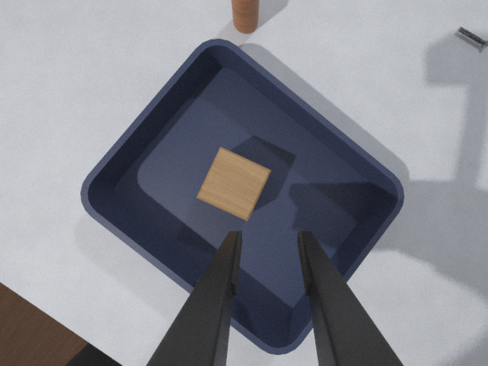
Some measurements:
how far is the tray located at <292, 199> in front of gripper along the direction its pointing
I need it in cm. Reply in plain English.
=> The axial distance from the jaws to the tray located at <292, 199> is 6.7cm.
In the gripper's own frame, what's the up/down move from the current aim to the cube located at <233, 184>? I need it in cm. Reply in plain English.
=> In the tool frame, the up-or-down offset from the tool line to the cube located at <233, 184> is 1.1cm up.
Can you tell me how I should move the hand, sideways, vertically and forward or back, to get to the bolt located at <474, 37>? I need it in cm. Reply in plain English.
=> To touch the bolt located at <474, 37>, the robot must shift its gripper 18.0cm to the right, 9.7cm up and 14.5cm forward.
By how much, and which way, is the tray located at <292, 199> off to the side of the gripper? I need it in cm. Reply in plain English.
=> The lateral offset of the tray located at <292, 199> from the gripper fingertips is 2.0cm to the right.
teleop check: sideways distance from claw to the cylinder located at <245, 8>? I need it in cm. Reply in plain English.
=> The left/right gap between the gripper fingers and the cylinder located at <245, 8> measures 1.7cm to the left.
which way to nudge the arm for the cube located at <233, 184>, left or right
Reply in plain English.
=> To grasp the cube located at <233, 184>, the jaws have to slide left.
